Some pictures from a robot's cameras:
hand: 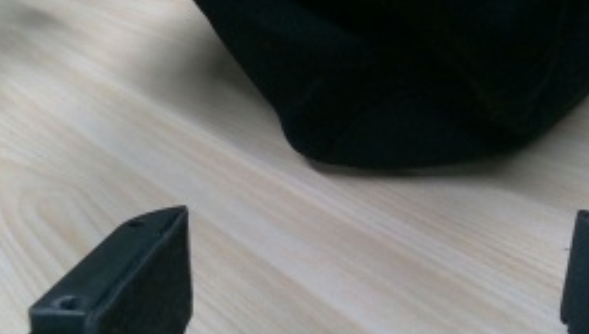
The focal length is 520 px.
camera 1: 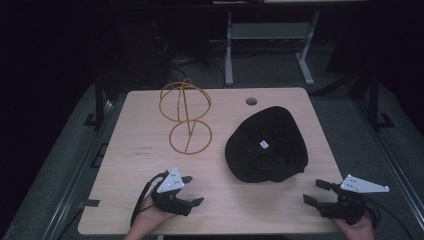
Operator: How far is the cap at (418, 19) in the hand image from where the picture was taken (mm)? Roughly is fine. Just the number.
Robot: 143
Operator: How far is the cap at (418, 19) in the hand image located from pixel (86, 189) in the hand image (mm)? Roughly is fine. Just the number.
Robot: 158
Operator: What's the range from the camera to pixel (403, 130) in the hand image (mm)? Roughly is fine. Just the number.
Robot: 178
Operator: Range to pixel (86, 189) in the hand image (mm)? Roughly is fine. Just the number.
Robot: 228
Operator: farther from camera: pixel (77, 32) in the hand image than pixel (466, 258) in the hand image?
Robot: Yes
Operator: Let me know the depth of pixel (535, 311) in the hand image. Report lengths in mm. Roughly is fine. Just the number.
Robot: 137
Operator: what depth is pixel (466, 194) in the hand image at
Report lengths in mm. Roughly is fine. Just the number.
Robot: 173
